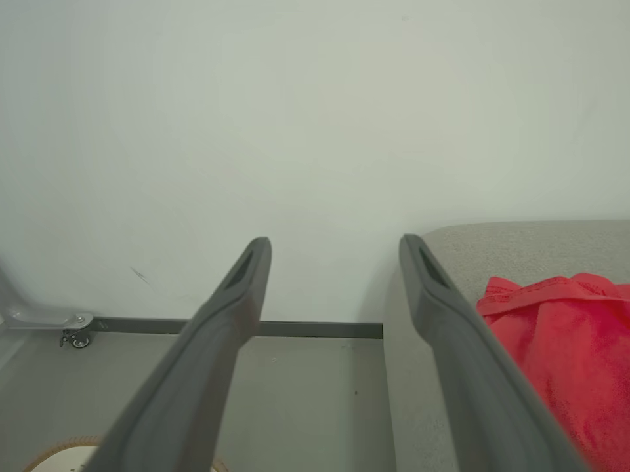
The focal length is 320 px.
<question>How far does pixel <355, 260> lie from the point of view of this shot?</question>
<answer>about 0.586 m</answer>
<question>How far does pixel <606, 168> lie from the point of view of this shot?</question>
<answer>about 0.444 m</answer>
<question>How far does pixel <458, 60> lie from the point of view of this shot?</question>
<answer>about 0.414 m</answer>
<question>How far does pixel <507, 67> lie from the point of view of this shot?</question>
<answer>about 0.408 m</answer>
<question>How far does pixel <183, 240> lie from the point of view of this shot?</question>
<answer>about 0.611 m</answer>
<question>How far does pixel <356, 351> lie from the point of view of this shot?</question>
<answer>about 0.678 m</answer>
